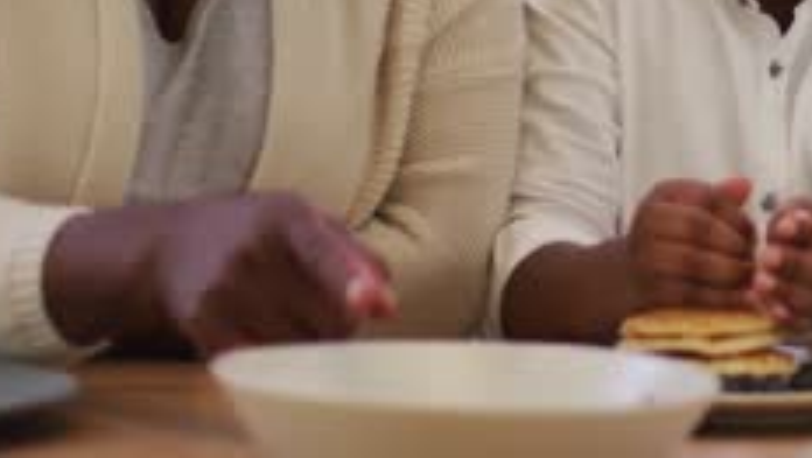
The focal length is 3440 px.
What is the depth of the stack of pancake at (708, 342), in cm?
180.7
